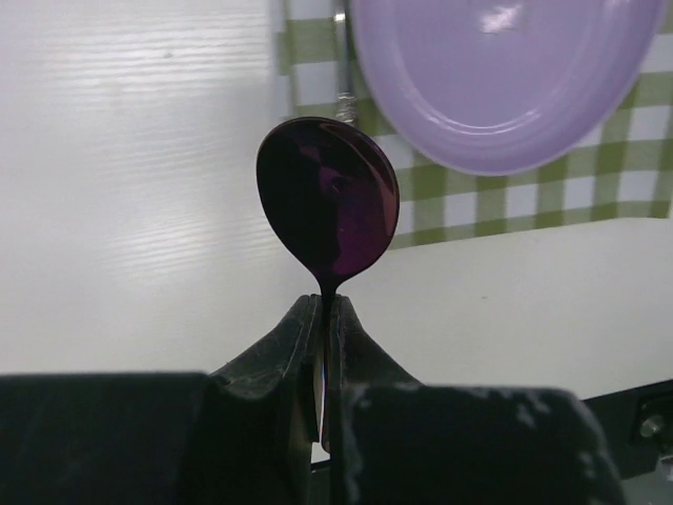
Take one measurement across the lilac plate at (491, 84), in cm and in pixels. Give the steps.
True span ≈ 17.3 cm
Opposite edges: (370, 87), (629, 87)
Span in pixels = 629 - 370 = 259 px
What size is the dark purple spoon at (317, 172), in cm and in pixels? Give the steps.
True span ≈ 4.9 cm
Opposite edges: (285, 122), (373, 262)
Span in pixels = sqrt((373 - 285)^2 + (262 - 122)^2) = 165 px
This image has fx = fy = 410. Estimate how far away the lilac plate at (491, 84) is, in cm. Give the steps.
Distance = focal length * true span / span in pixels = 410 * 17.3 / 259 = 27.4 cm
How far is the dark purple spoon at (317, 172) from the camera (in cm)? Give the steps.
Distance = focal length * true span / span in pixels = 410 * 4.9 / 165 = 12.2 cm
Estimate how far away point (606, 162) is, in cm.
31.7
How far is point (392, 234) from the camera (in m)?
0.125
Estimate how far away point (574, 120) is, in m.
0.282
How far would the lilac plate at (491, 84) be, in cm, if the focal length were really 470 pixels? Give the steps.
Distance = focal length * true span / span in pixels = 470 * 17.3 / 259 = 31.4 cm
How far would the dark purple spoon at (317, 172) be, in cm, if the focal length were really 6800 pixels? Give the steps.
Distance = focal length * true span / span in pixels = 6800 * 4.9 / 165 = 201.9 cm
